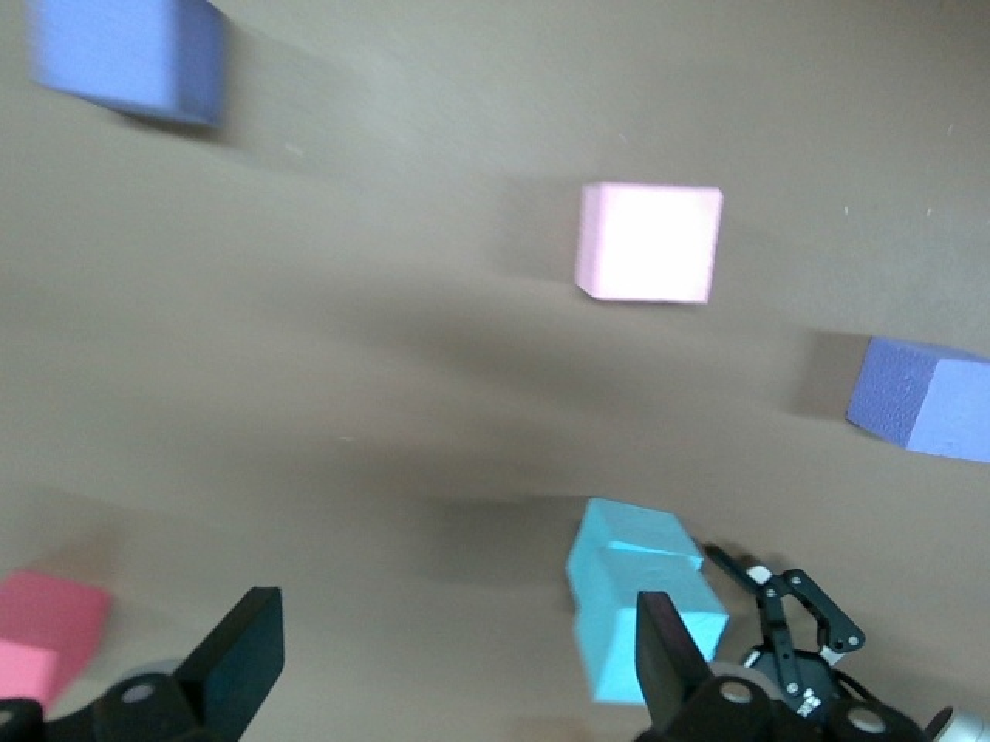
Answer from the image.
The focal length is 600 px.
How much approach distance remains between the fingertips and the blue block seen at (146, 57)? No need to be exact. around 0.13 metres
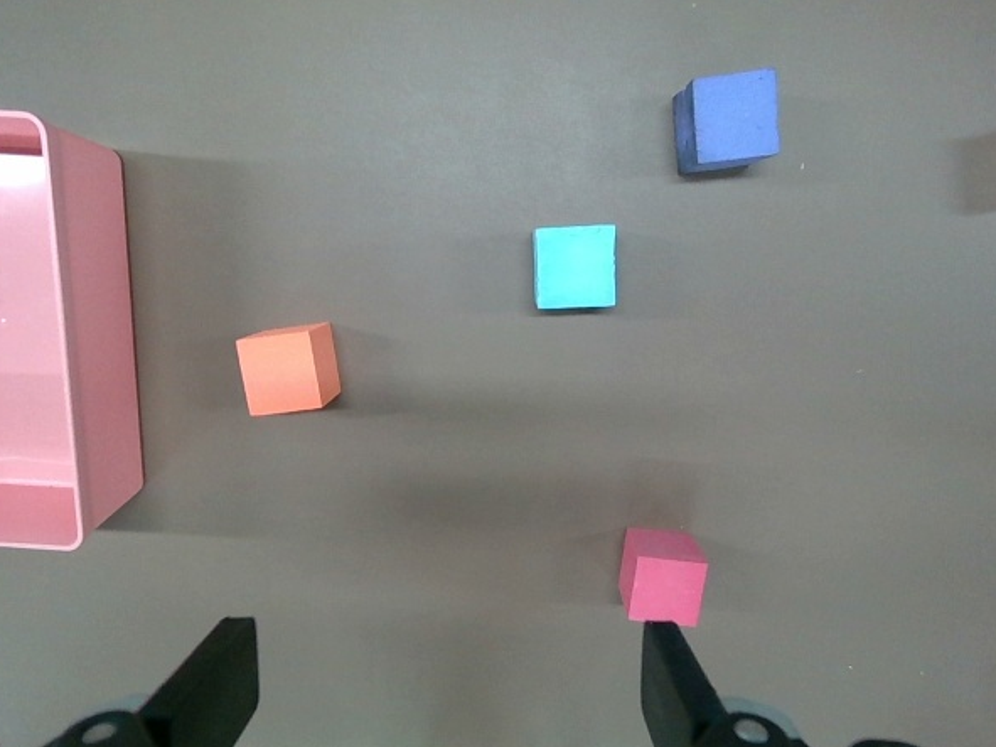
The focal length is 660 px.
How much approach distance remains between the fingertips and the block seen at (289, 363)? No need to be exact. around 0.35 metres
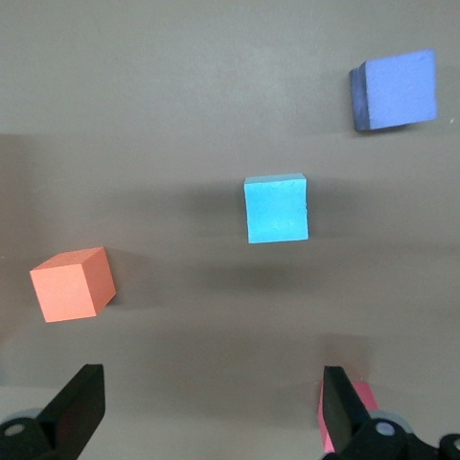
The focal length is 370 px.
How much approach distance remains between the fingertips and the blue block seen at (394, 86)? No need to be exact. around 0.18 metres
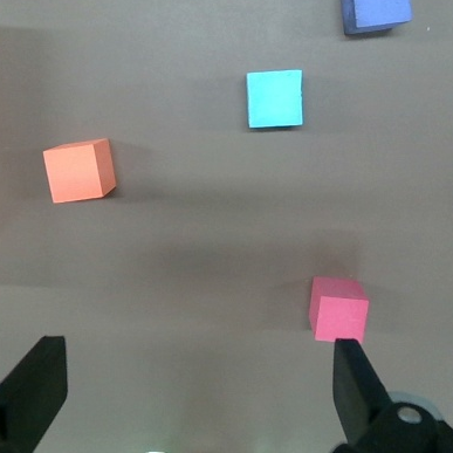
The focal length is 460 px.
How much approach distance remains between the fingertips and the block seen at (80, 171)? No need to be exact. around 0.36 metres
